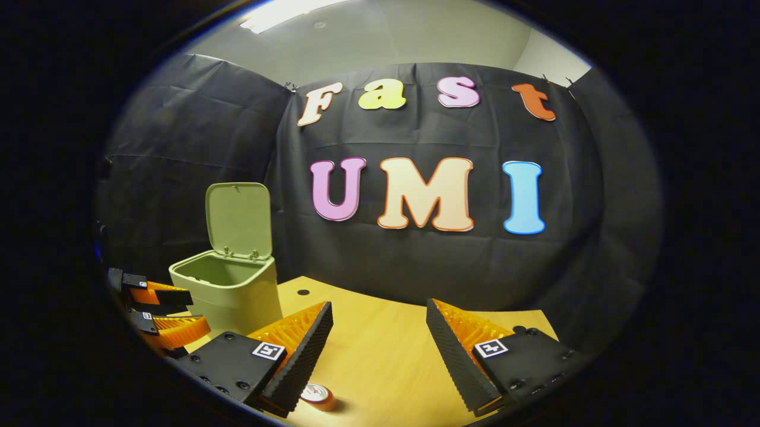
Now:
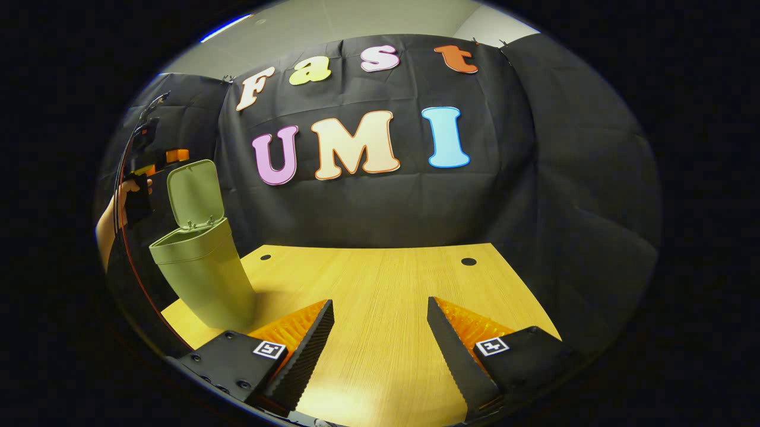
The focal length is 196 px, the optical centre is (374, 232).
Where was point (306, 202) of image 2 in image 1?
[362, 247]
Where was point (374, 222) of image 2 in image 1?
[433, 283]
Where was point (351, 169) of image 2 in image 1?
[420, 223]
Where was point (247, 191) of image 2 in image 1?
[296, 218]
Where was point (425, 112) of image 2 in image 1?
[506, 167]
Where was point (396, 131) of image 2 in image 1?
[474, 186]
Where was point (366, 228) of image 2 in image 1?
[423, 287]
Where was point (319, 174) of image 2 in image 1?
[383, 221]
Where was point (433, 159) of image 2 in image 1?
[508, 223]
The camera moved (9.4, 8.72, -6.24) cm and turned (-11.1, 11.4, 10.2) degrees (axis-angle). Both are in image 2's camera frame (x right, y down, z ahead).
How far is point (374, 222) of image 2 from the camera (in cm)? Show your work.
Match in image 1: (433, 283)
Lens distortion: too large to triangulate
Depth ~ 76.1 cm
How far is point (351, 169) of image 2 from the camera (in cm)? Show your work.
Match in image 1: (420, 223)
Lens distortion: too large to triangulate
Depth ~ 71.0 cm
